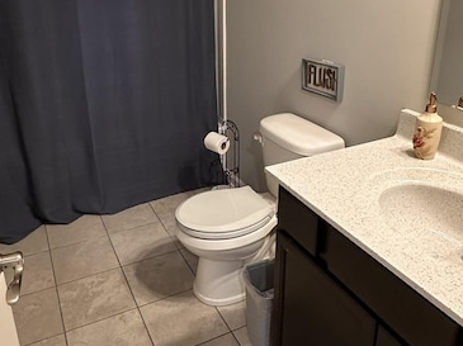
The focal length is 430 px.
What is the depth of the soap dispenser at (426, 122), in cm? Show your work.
Edge pixels: (435, 94), (422, 159)
Real size ≈ 20.5 cm
Size in the image = √((435 − 422)² + (159 − 94)²) = 66 px
Distance from the camera = focal length × real size / size in the image = 430 × 20.5 / 66 = 133.6 cm
